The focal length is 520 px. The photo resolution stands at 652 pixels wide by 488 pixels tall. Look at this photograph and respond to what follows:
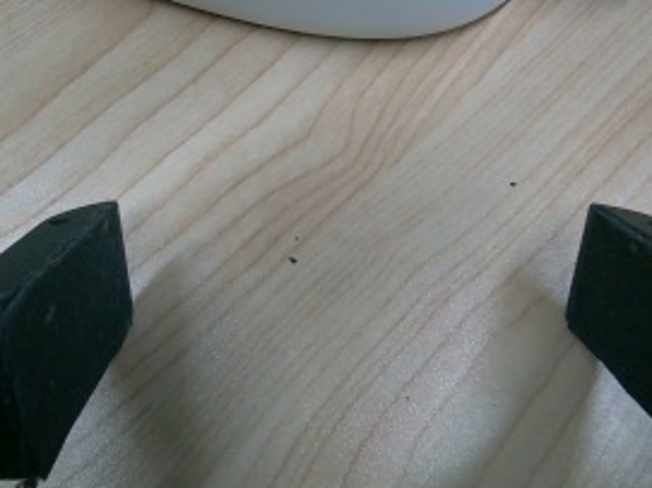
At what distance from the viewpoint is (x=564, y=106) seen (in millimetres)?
123

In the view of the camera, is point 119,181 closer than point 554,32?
Yes

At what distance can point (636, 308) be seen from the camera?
7.8cm

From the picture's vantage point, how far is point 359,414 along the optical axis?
0.308 feet

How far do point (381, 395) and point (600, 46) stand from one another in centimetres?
10.3

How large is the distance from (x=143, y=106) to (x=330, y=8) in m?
0.049

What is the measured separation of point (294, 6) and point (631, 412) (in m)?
0.109

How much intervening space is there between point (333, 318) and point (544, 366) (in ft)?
0.133

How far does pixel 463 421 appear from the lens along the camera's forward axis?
9.4 centimetres

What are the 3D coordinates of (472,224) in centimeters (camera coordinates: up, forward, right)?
(0.4, 11.0, 3.1)

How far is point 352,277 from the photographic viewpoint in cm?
10.5

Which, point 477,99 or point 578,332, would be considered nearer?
point 578,332

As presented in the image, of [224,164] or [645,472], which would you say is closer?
[645,472]

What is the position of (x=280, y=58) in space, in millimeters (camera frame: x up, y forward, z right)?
(45, 127, -11)

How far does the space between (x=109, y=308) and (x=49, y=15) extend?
3.57 inches

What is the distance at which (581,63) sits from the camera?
129 mm

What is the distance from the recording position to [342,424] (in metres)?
0.093

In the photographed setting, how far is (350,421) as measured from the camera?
0.093 m

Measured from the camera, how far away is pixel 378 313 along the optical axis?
10.2cm

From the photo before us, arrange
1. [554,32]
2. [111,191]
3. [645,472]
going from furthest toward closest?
[554,32] → [111,191] → [645,472]

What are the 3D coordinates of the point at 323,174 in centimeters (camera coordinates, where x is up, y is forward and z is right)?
(1.5, 11.4, -0.1)

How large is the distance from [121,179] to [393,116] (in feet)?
0.205

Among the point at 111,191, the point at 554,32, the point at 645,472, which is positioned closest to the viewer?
the point at 645,472
